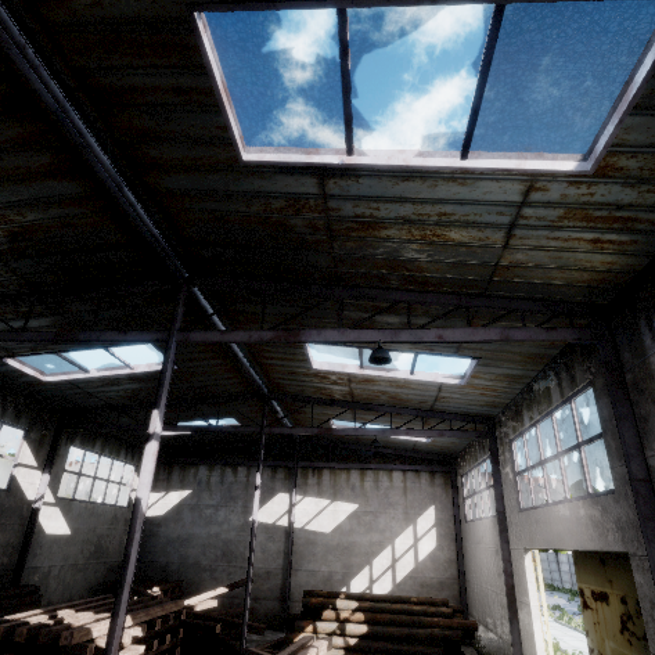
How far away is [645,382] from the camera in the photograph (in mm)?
6890

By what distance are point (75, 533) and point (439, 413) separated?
15.2m

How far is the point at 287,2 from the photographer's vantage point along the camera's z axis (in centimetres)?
418

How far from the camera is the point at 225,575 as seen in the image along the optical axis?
20826 mm

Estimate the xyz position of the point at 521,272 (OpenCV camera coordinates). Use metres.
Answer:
(3.24, -0.92, 7.53)

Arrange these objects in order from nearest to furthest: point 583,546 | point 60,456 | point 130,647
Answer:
point 583,546 < point 130,647 < point 60,456

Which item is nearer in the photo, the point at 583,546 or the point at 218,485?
the point at 583,546

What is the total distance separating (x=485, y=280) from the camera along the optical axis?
7896 millimetres

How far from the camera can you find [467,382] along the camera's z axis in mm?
12580

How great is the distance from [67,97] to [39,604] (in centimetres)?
1575

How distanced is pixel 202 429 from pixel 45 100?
12485 mm

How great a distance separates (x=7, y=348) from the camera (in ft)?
38.2

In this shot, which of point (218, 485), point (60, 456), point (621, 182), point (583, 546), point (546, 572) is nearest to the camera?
point (621, 182)

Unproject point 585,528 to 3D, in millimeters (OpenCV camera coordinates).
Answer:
(5076, 3968, 8773)

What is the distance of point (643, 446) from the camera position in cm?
694

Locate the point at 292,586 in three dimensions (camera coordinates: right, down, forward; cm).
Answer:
(-163, 1211, 2038)

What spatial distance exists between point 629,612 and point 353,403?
9.51m

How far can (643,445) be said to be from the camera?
273 inches

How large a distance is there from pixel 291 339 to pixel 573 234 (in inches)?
191

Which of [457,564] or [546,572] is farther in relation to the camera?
[546,572]

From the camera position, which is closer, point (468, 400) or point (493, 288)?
point (493, 288)

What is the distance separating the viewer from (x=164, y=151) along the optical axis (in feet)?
20.1

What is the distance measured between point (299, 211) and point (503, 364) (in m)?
6.94
